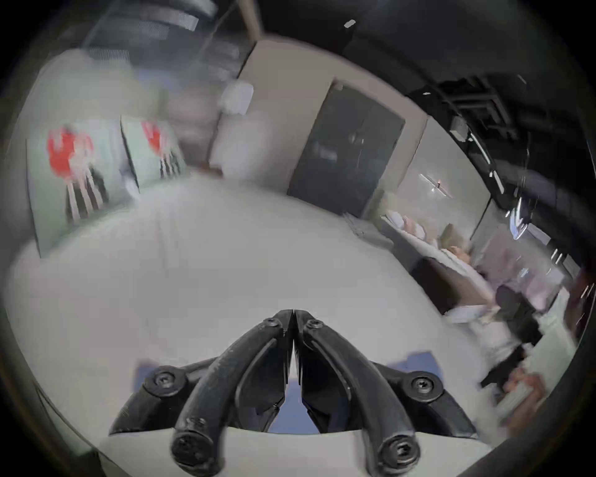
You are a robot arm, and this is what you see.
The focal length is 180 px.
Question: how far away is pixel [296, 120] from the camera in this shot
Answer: around 7.4 feet

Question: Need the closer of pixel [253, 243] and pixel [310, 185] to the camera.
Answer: pixel [253, 243]

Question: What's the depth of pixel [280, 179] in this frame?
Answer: around 8.8 feet

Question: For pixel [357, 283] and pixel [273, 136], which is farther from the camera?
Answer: pixel [273, 136]

